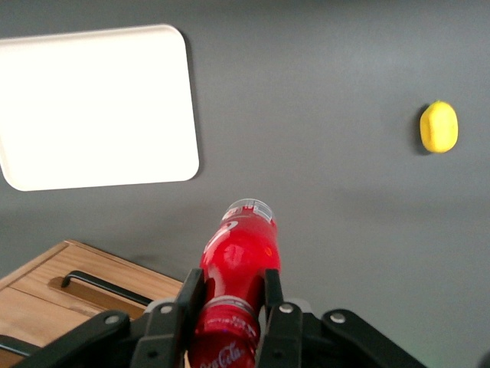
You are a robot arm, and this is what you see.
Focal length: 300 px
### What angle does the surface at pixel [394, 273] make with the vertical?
90°

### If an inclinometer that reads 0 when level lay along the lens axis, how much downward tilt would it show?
76°

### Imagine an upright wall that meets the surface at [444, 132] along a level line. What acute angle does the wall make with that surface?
81°

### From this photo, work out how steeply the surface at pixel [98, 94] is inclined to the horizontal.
1°

